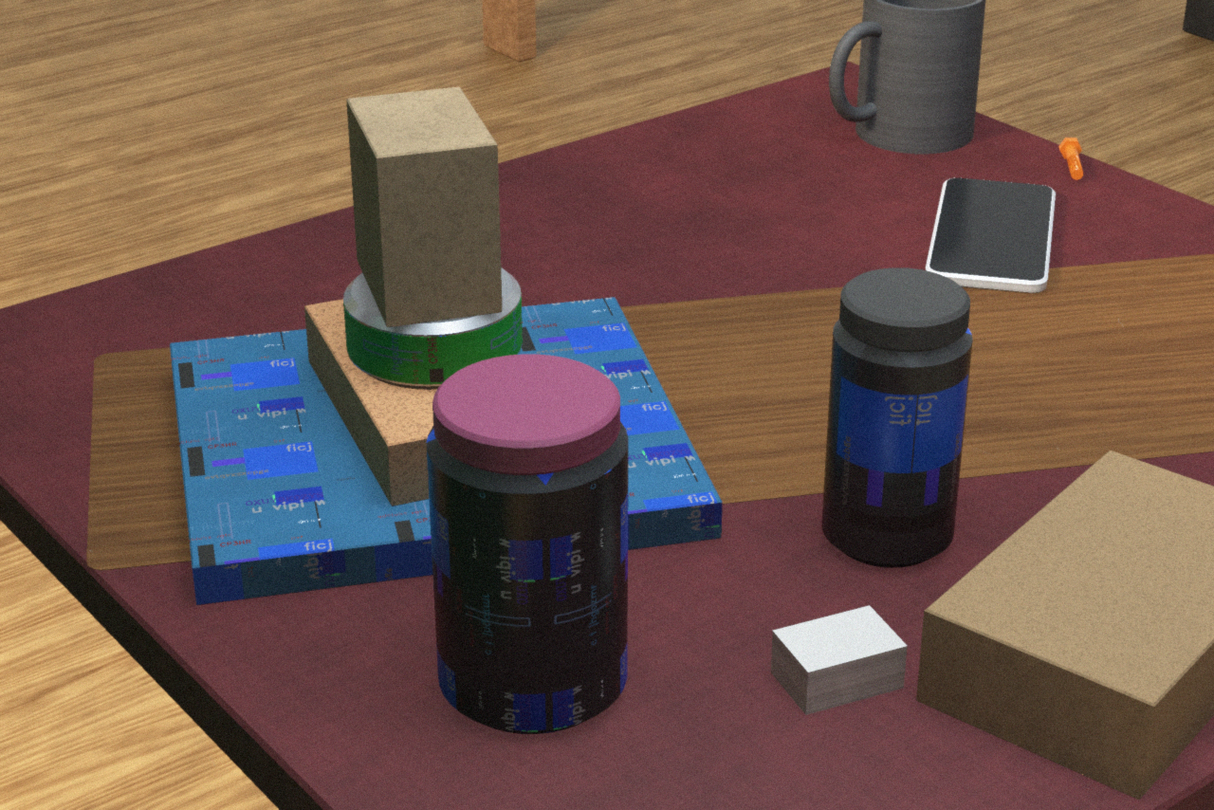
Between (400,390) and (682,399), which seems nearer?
(400,390)

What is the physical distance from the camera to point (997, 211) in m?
1.27

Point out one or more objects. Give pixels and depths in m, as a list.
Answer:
- jar [529,542]: 0.788 m
- bolt [1072,156]: 1.340 m

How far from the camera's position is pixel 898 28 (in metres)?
1.33

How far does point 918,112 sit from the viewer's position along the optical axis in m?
1.35

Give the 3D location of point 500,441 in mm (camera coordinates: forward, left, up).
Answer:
(773, 40, -14)

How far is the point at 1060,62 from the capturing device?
3.37m

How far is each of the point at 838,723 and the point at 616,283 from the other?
41.7 cm

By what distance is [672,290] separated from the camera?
1.19 m

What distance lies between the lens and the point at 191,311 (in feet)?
3.84

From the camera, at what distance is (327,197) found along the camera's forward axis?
2900mm

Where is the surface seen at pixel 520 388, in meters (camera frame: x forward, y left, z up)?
(0.807, 0.034, 0.006)

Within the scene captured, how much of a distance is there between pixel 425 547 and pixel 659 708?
14.1 centimetres

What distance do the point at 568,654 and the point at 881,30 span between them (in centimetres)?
65.4

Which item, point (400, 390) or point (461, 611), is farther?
point (400, 390)

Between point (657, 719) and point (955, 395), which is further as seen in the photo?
point (955, 395)

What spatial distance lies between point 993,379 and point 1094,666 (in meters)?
0.32

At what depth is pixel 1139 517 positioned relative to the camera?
89.5cm
